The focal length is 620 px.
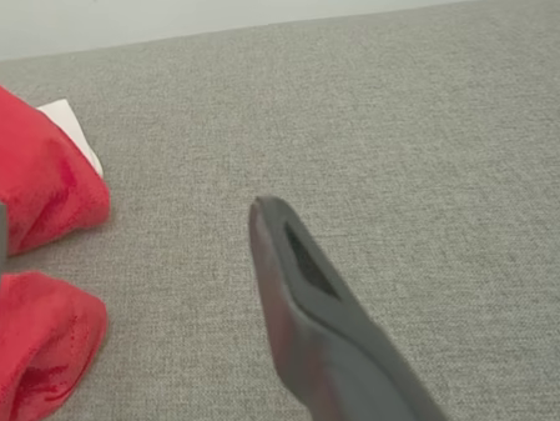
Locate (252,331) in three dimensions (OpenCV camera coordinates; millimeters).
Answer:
(-10, 40, 208)

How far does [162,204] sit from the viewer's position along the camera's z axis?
25.5 centimetres

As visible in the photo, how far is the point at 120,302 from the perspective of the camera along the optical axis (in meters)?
0.216

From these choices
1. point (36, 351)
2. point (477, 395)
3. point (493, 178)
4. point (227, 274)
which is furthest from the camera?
point (493, 178)

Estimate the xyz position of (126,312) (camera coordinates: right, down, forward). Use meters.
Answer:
(-0.054, 0.036, 0.213)

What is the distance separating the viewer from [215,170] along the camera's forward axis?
27.2 cm

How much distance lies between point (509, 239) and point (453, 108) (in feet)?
0.296

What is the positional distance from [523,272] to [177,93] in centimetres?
19.4

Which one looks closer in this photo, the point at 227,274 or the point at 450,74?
the point at 227,274

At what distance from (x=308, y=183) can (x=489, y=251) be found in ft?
0.233

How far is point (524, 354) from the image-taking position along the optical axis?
206 millimetres

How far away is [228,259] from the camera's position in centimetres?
23.1

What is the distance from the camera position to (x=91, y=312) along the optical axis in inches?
7.55

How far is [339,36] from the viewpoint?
402 millimetres

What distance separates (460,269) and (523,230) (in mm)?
32

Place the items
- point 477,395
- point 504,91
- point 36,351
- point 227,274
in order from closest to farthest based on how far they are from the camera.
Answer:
point 36,351 → point 477,395 → point 227,274 → point 504,91

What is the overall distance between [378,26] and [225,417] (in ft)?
0.996

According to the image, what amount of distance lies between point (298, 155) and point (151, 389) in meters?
0.129

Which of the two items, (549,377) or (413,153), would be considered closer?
(549,377)

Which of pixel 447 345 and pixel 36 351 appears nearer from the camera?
pixel 36 351

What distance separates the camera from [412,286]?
223 mm

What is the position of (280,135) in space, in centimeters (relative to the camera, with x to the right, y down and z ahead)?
(0.0, -3.5, 29.5)

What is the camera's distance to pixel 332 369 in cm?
8.1
